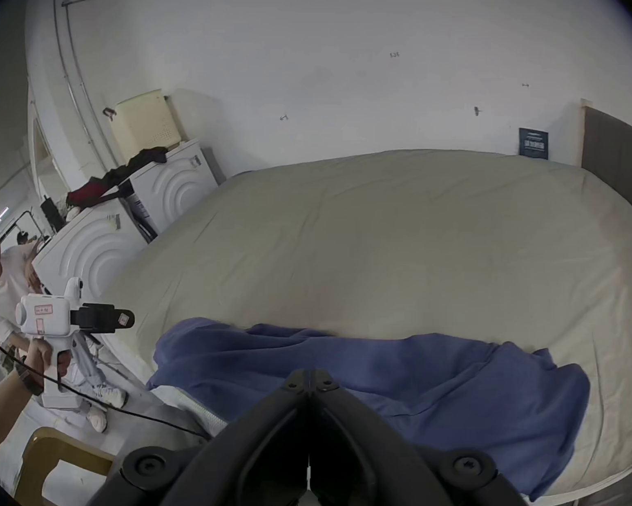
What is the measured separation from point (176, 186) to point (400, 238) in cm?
126.1

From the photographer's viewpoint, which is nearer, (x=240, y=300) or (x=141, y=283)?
(x=240, y=300)

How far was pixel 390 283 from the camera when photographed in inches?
14.84

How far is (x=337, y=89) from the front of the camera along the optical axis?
0.952m

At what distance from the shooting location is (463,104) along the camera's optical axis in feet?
2.525

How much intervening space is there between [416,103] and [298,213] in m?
0.787

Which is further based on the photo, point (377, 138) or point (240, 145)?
point (240, 145)

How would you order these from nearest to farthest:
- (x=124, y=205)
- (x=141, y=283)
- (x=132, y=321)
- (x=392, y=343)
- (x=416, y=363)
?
(x=416, y=363) → (x=392, y=343) → (x=132, y=321) → (x=141, y=283) → (x=124, y=205)

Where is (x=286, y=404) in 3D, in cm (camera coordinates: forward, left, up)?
(7.2, 1.0, -5.5)

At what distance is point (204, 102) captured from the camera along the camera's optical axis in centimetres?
120.1

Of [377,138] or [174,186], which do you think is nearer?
[377,138]

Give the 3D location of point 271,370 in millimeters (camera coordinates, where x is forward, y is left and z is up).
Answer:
(278, 59, -156)

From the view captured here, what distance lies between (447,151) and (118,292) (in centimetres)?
144.2

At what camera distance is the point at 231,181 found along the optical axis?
1.267m

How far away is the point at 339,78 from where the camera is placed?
91.0 centimetres

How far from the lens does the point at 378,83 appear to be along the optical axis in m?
0.864

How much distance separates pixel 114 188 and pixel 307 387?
128.3 centimetres

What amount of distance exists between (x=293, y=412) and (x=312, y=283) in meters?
0.355

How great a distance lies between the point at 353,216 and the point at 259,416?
0.543 meters

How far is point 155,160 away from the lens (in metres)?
1.015

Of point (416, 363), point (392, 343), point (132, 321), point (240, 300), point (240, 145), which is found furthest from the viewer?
point (240, 145)

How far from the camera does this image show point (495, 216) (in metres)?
0.431

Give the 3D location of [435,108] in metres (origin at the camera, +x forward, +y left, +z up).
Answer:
(0.842, -0.540, 0.663)
